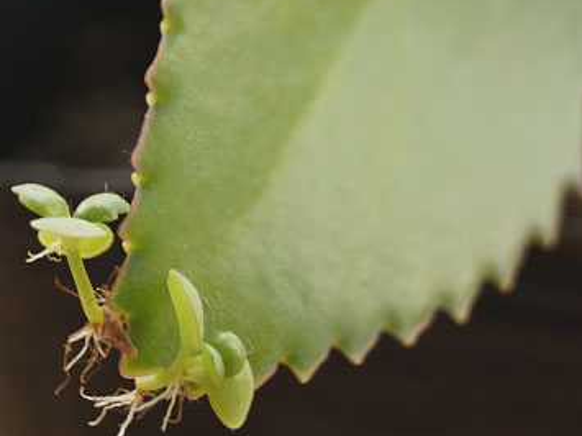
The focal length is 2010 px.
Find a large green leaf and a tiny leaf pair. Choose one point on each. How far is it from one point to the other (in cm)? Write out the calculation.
Large green leaf: at (379, 13), depth ~ 19.0 cm
Tiny leaf pair: at (205, 359), depth ~ 13.7 cm
Difference in the image plane ~ 2.8 cm
Depth difference = 19.0 - 13.7 = 5.3 cm
Straight-line distance = sqrt(difference in the image plane**2 + depth difference**2) = sqrt(2.8**2 + 5.3**2) = 6.0 cm
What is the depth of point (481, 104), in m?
0.205
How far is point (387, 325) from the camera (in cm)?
17.6
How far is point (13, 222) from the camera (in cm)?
18.1
